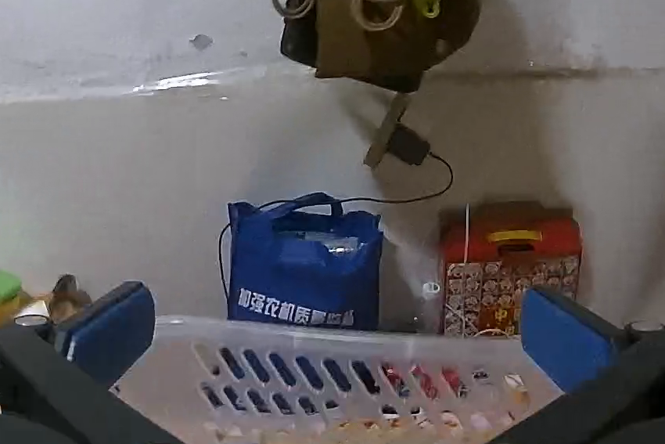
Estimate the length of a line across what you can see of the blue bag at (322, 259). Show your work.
True span ≈ 24.1 cm
Endpoints: (230, 255), (379, 263)
Span in pixels = sqrt((379 - 230)^2 + (263 - 255)^2) = 149 px
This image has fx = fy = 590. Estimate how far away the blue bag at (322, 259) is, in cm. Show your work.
Distance from the camera = focal length * true span / span in pixels = 590 * 24.1 / 149 = 95.4 cm
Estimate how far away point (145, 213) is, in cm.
102.7
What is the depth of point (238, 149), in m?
1.01
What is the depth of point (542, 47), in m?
0.98
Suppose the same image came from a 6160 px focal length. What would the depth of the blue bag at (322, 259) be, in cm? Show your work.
Distance from the camera = focal length * true span / span in pixels = 6160 * 24.1 / 149 = 996.3 cm
